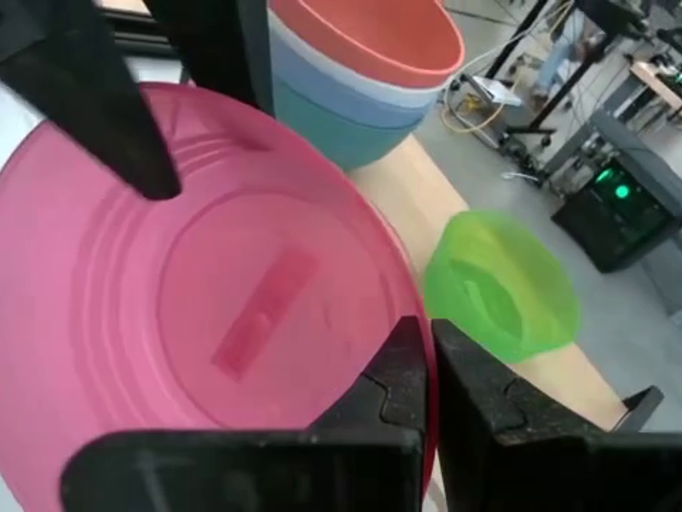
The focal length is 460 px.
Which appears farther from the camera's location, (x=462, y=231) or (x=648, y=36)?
(x=648, y=36)

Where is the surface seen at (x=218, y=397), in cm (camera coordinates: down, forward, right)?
(4.6, 15.3, -3.9)

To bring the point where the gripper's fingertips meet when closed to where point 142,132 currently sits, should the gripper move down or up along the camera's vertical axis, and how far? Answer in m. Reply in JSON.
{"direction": "up", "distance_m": 0.052}

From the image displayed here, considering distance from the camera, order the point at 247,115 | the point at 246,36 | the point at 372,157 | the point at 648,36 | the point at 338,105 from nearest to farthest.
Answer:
the point at 247,115 → the point at 246,36 → the point at 338,105 → the point at 372,157 → the point at 648,36

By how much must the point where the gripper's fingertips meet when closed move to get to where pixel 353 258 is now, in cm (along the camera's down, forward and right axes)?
(-1.9, 2.2, -1.7)

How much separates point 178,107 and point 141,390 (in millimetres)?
90

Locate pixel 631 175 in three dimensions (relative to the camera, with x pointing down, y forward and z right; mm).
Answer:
(-483, 2624, 1746)

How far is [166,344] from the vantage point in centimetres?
15.6

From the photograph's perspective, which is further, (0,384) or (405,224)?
(405,224)

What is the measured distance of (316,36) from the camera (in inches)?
10.90

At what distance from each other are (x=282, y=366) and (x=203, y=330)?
0.094 ft

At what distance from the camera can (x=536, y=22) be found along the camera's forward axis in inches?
140.51

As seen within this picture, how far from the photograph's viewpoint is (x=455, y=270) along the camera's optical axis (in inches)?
14.66

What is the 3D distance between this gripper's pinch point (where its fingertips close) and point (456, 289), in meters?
0.226

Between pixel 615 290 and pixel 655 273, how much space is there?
62.8 cm

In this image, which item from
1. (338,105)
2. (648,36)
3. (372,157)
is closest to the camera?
(338,105)

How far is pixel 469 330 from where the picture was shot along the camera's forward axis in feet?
1.063

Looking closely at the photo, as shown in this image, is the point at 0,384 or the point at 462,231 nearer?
the point at 0,384

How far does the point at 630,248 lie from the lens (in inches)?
105.46

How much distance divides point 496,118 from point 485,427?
3643 millimetres

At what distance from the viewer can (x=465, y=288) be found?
366 mm

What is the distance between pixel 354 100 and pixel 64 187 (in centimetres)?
19.3

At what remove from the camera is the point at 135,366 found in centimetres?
15.5

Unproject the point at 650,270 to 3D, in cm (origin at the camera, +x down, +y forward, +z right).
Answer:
(9.9, 288.8, 205.4)

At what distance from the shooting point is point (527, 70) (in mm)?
3845

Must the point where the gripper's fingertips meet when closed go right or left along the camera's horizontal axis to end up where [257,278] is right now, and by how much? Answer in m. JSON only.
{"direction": "left", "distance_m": 0.046}

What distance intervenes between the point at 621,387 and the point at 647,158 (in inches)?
60.58
